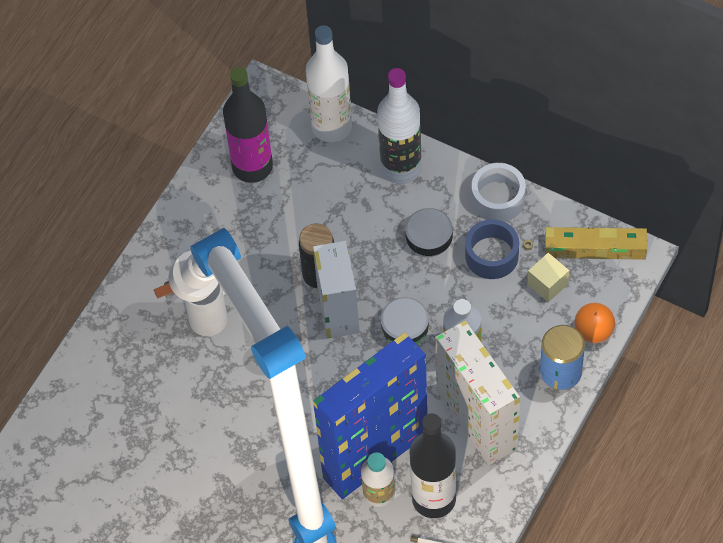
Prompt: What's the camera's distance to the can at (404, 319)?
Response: 4.19 m.

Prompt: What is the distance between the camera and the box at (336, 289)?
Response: 4.08 m.

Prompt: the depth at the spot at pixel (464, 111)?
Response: 4.71 m.

